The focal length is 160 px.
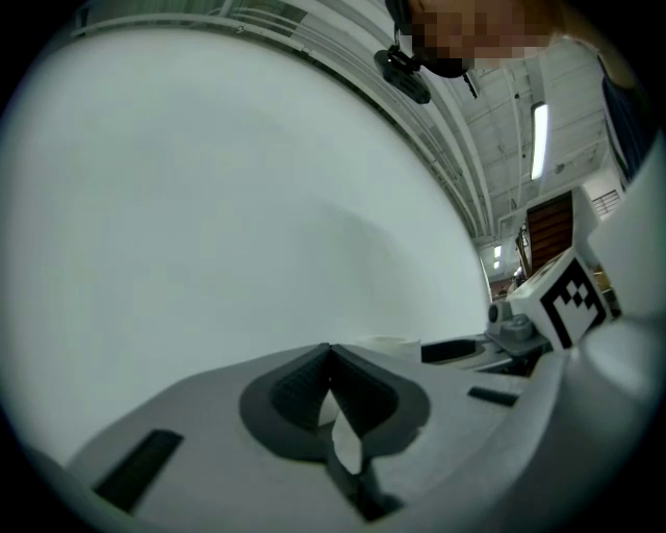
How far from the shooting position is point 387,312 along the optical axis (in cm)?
26.7

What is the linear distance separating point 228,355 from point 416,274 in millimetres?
412

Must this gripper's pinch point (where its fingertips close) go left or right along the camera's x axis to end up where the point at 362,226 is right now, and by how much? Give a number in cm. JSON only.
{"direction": "right", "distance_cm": 4.5}

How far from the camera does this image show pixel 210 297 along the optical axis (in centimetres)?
11.9

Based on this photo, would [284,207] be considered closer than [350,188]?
Yes

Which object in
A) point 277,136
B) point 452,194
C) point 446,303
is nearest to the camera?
point 277,136

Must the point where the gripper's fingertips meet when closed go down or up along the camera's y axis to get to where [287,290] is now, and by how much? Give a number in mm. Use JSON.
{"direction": "up", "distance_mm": 27}

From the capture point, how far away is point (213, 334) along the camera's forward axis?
11.3 cm

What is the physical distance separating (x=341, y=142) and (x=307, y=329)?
0.43 meters

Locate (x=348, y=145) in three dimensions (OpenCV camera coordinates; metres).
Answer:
(0.038, -0.323, 0.355)

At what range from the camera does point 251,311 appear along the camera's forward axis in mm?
138

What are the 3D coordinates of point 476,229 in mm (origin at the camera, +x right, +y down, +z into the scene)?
(2732, -712, 2362)

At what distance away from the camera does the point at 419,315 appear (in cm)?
34.2

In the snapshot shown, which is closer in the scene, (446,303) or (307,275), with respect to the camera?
(307,275)

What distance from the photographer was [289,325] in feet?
0.52

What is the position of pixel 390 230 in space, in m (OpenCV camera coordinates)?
(0.132, -0.084, 0.347)

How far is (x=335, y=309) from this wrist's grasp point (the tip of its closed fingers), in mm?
89

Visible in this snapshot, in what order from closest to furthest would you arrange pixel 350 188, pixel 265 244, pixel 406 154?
pixel 265 244 → pixel 350 188 → pixel 406 154

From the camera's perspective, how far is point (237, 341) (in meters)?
0.12

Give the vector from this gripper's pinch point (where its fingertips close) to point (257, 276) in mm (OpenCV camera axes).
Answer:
(-85, -43, 40)

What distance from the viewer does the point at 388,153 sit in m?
0.57

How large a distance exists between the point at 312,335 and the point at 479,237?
13.597 ft

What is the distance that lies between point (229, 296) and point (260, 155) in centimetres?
19.2

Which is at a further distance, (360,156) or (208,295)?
(360,156)

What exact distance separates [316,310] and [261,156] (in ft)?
0.73

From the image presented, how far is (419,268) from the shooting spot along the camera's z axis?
0.40m

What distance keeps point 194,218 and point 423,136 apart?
1741 millimetres
